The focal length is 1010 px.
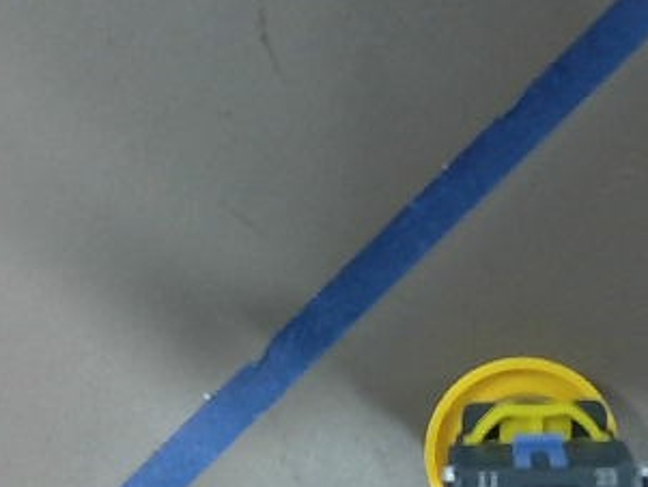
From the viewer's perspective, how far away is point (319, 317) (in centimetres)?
21.4

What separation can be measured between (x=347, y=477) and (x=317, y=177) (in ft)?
0.212

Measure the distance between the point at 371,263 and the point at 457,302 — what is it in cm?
2.0

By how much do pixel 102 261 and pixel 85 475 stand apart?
0.047m

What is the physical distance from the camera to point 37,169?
21.8cm

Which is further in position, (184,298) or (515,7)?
(184,298)

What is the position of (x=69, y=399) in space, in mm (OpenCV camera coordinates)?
(-53, 33, 226)

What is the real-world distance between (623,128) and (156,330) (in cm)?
10.6

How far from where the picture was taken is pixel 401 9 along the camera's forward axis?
7.88 inches

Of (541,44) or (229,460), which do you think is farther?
(229,460)

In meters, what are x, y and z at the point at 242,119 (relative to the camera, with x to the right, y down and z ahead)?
(-0.016, -0.025, 0.209)

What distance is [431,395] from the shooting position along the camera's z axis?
0.700 feet

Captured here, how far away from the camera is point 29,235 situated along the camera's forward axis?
0.723ft

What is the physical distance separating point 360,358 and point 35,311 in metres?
0.069

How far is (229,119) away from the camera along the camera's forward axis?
21.0cm

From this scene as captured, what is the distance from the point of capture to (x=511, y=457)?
155 mm

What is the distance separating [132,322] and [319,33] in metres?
0.072

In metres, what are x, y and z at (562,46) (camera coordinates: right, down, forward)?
(0.047, -0.039, 0.196)

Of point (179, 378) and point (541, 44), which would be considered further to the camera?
point (179, 378)

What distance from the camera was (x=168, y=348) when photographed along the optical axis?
0.220m

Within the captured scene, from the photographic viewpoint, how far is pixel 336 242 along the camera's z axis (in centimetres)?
21.1
